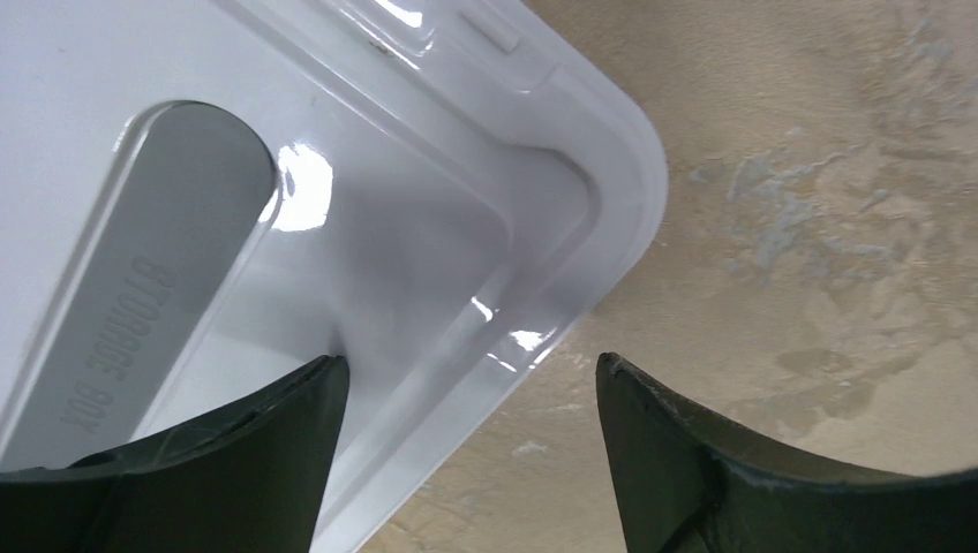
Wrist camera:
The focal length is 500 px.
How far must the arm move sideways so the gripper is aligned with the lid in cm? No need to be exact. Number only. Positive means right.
-3

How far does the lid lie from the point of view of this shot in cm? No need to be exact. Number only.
13

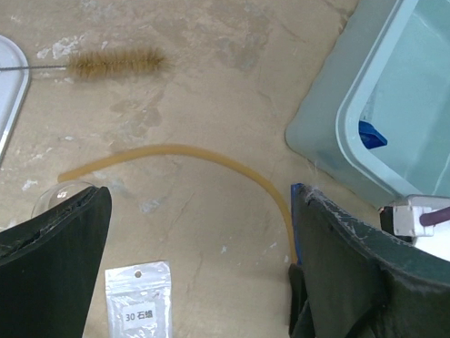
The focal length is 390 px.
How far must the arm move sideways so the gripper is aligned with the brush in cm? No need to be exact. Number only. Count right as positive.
-7

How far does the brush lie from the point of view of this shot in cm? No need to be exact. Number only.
37

